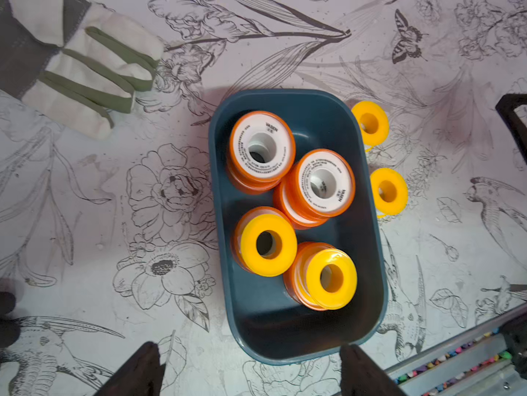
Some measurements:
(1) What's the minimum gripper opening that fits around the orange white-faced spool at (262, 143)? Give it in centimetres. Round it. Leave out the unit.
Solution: 7
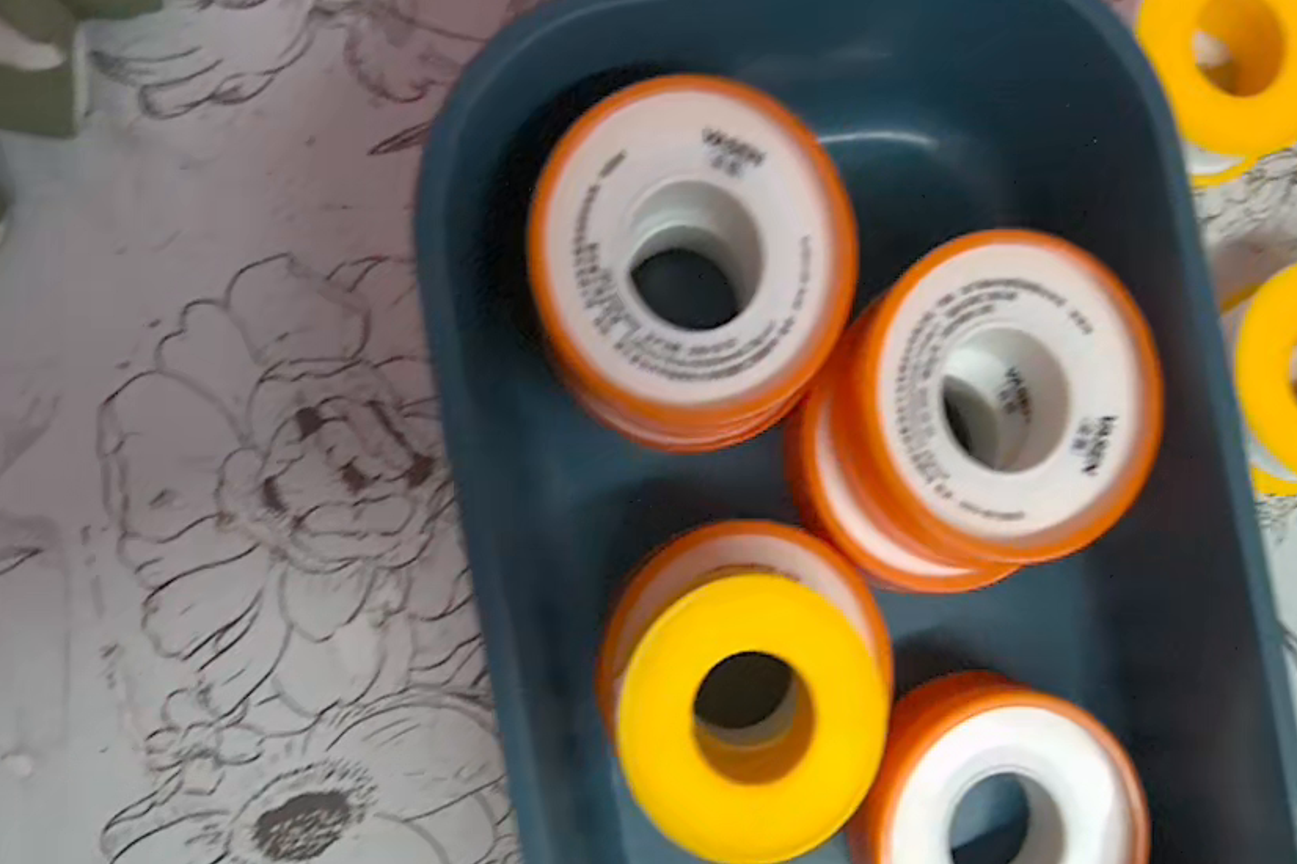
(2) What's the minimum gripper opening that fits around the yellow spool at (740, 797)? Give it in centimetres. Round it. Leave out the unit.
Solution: 6
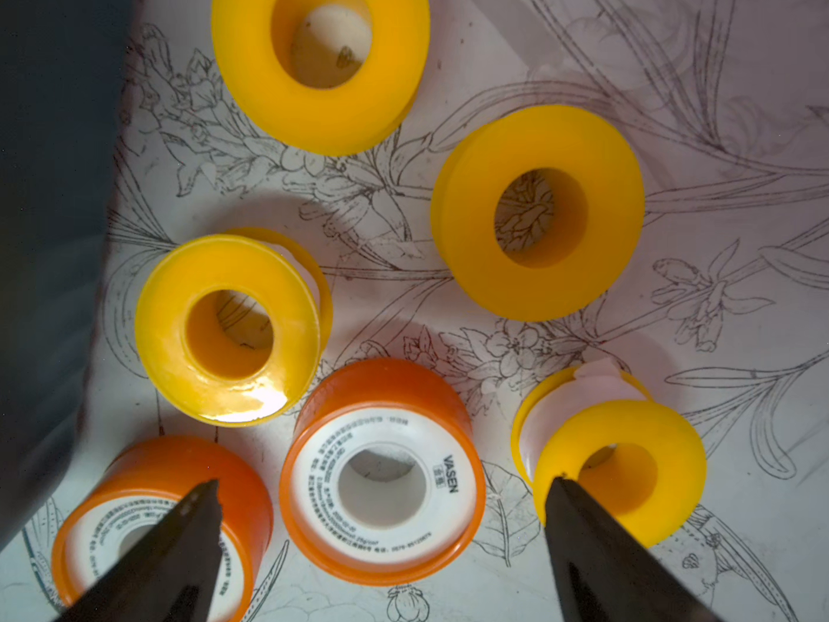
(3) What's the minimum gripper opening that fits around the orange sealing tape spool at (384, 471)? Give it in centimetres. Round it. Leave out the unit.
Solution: 7
